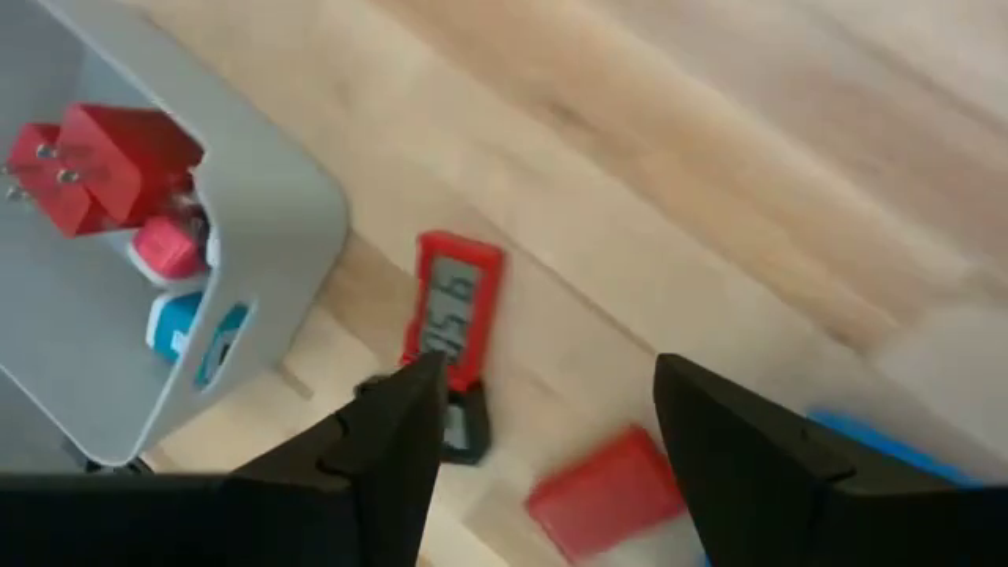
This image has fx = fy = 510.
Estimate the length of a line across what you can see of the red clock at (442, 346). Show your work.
Physical size ~ 3.7 cm
Edge pixels: (405, 343), (485, 350)
Size in the image = sqrt((485 - 405)**2 + (350 - 343)**2) = 80 px
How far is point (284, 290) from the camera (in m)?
0.23
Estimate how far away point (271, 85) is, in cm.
24.3
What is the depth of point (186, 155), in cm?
23.0
